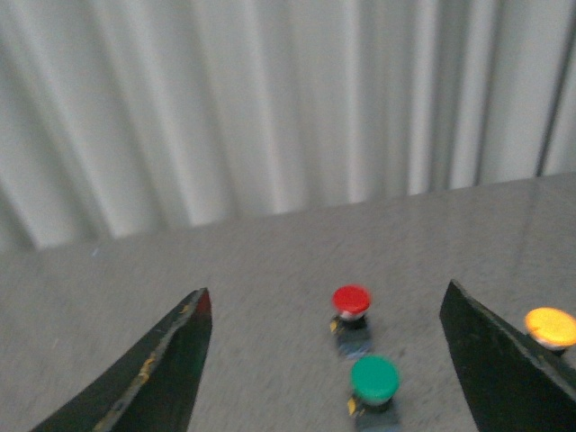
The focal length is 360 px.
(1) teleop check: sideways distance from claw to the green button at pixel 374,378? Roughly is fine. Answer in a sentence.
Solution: In the left-right direction, the green button at pixel 374,378 is displaced from the claw by 6 centimetres to the right.
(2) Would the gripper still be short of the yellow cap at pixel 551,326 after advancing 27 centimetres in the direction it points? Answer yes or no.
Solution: no
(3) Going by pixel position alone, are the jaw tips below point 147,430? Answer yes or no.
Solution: No.
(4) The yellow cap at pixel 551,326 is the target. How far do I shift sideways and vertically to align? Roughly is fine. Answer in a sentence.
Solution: Aligning the claw with the yellow cap at pixel 551,326 in the tool frame takes 21 centimetres to the right and 15 centimetres down.
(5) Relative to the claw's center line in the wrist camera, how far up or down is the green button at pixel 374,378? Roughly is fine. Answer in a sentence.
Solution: The gripper's vertical error to the green button at pixel 374,378, expressed in its own frame, is 18 centimetres down.
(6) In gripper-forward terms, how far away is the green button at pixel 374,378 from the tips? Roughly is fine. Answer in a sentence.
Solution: The approach-axis offset between the TCP and the green button at pixel 374,378 is 10 centimetres.
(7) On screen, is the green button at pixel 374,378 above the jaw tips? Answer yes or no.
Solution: No.
